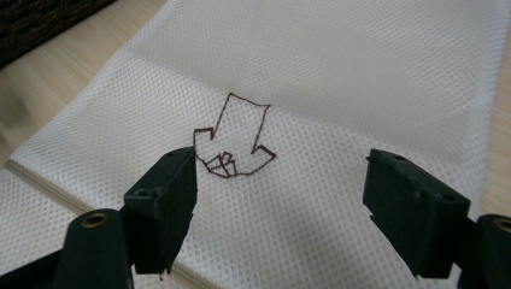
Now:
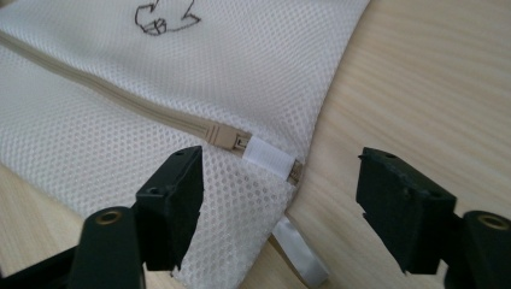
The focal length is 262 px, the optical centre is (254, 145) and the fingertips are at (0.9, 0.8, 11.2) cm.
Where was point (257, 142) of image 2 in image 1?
out of view
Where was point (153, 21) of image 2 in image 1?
[217, 154]
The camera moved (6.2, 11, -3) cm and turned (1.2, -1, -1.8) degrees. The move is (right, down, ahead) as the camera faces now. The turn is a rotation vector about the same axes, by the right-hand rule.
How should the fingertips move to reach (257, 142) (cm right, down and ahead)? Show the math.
In image 1: out of view, so can't triangulate
Estimated depth ≈ 12.3 cm
Right of the camera = (x − centre x) × depth ÷ focal length = (257 − 254) × 12.3 ÷ 262 = 0.1 cm
Down from the camera = (y − centre y) × depth ÷ focal length = (142 − 145) × 12.3 ÷ 262 = -0.1 cm
From the fingertips = (right, down, depth) − fingertips = (0.1, -0.1, 12.3) − (0.9, 0.8, 11.2) = (-0.8, -0.9, 1.1) cm
Would the fingertips close on that exact spot? maybe
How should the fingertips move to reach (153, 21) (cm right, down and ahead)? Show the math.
In image 1: (217, 154)
Lens distortion: small
With the camera's turn undone = (217, 154) rotated by (-1.2, 1, 1.8) degrees = (221, 158)
Parallax in y = 158 − 21 = 137 px
Pixels from centre = 158 − 145 = 13 px
Depth = (focal length × move down − pixels from centre × move ahead) ÷ parallax = (262 × 11 − 13 × (-3)) ÷ 137 = (2882 − (-39)) ÷ 137 = 2921 ÷ 137 = 21.3 cm
Right of the camera = (x − centre x) × depth ÷ focal length = (153 − 254) × 21.3 ÷ 262 = -8.2 cm
Down from the camera = (y − centre y) × depth ÷ focal length = (21 − 145) × 21.3 ÷ 262 = -10.1 cm
From the fingertips = (right, down, depth) − fingertips = (-8.2, -10.1, 21.3) − (0.9, 0.8, 11.2) = (-9.1, -10.9, 10.1) cm
Would the fingertips close on that exact spot? no
